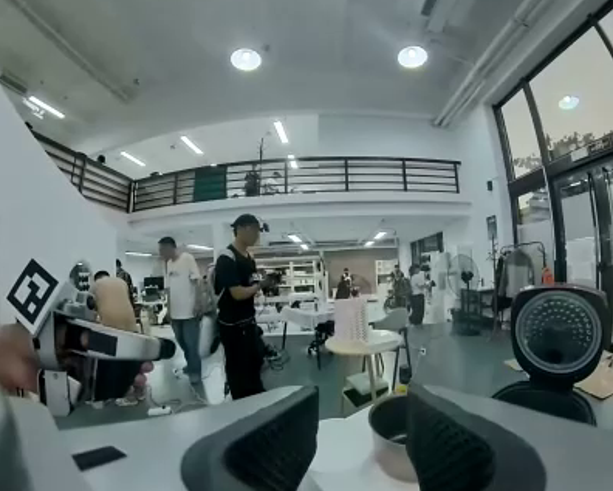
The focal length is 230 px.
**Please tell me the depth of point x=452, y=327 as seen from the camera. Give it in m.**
3.68

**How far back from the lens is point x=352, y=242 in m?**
6.46

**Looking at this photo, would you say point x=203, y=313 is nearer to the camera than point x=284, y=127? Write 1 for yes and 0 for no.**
1

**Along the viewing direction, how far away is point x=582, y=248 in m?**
1.73

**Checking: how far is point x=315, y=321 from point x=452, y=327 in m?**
2.87

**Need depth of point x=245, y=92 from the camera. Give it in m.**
4.55

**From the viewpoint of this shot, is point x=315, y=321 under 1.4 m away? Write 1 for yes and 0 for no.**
0

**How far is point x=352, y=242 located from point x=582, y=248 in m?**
5.25

